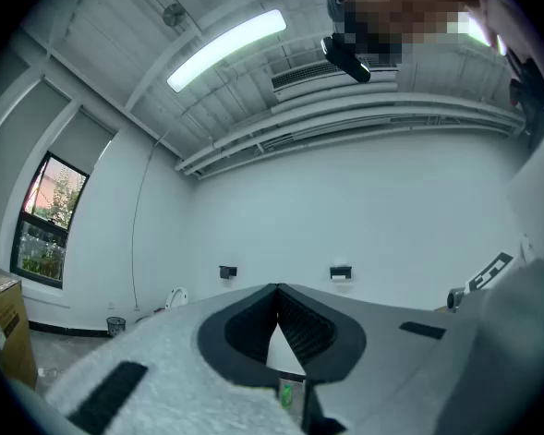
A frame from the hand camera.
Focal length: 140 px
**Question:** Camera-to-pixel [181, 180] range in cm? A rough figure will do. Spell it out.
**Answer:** Two hundred fourteen centimetres

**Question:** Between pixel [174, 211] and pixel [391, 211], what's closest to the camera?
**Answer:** Pixel [391, 211]

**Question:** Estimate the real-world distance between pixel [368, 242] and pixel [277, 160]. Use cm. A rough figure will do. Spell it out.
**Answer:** One hundred forty-five centimetres

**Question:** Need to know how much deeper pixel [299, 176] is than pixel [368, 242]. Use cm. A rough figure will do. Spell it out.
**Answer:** Fifty-one centimetres

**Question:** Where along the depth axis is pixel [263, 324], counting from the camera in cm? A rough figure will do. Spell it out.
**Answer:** Nine centimetres

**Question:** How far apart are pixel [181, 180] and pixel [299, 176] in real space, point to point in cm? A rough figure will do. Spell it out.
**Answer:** One hundred ninety-nine centimetres

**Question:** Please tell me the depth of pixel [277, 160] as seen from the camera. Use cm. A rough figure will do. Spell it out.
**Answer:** One hundred seventy-nine centimetres

